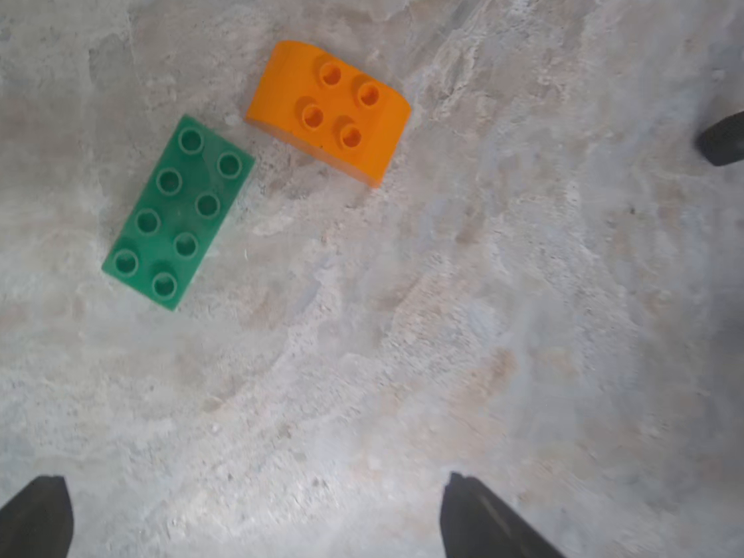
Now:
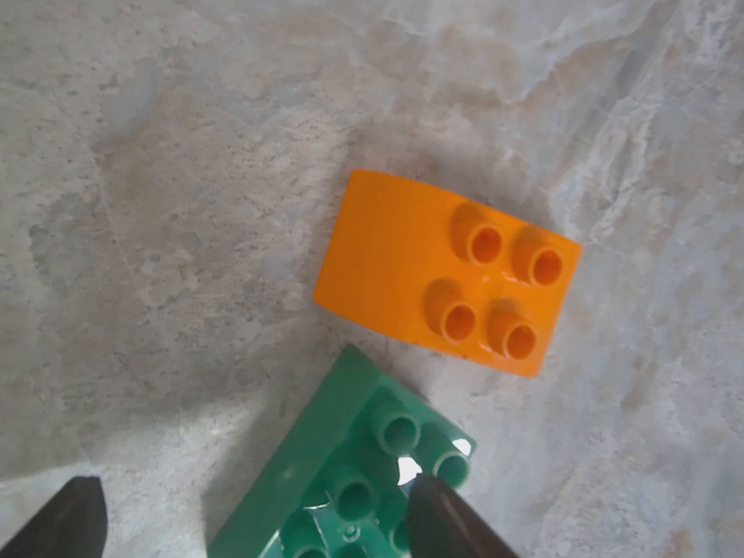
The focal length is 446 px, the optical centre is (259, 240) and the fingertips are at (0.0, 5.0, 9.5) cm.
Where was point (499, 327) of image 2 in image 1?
[338, 125]
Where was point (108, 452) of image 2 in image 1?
[113, 189]
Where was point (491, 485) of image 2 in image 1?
[356, 275]
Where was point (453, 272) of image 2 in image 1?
[312, 90]
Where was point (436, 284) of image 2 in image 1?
[303, 98]
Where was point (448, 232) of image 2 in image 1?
[312, 67]
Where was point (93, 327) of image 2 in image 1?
[115, 111]
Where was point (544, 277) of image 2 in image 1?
[367, 100]
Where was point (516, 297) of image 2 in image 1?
[349, 109]
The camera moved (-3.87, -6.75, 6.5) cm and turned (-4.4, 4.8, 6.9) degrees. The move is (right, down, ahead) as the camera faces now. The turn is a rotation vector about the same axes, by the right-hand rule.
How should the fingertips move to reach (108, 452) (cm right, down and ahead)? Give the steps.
In image 1: (113, 189)
Lens distortion: small
Corrected for the turn = (113, 189) rotated by (4.4, -4.8, -6.9) degrees = (61, 173)
Parallax in y = 173 - 452 = -279 px
Pixels from centre = 173 - 240 = -67 px
Depth = (focal length * move down - pixels from centre * move ahead) / parallax = (446 * (-6.75) - (-67) * 6.5) / (-279) = (-3010.5 - (-435.5)) / (-279) = -2575 / (-279) = 9.2 cm
Right of the camera: about -3.1 cm
Down from the camera: about 4.1 cm
From the fingertips = (right, down, depth) - fingertips = (-3.1, 4.1, 9.2) - (0.0, 5.0, 9.5) = (-3.1, -0.9, -0.3) cm
Between the fingers? maybe
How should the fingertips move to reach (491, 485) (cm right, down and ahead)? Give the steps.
In image 1: (356, 275)
Lens distortion: small
Corrected for the turn = (356, 275) rotated by (4.4, -4.8, -6.9) degrees = (319, 231)
Parallax in y = 231 - 485 = -254 px
Pixels from centre = 231 - 240 = -9 px
Depth = (focal length * move down - pixels from centre * move ahead) / parallax = (446 * (-6.75) - (-9) * 6.5) / (-254) = (-3010.5 - (-58.5)) / (-254) = -2952 / (-254) = 11.6 cm
Right of the camera: about 6.1 cm
Down from the camera: about 6.0 cm
From the fingertips = (right, down, depth) - fingertips = (6.1, 6.0, 11.6) - (0.0, 5.0, 9.5) = (6.1, 1.0, 2.1) cm
Between the fingers? no
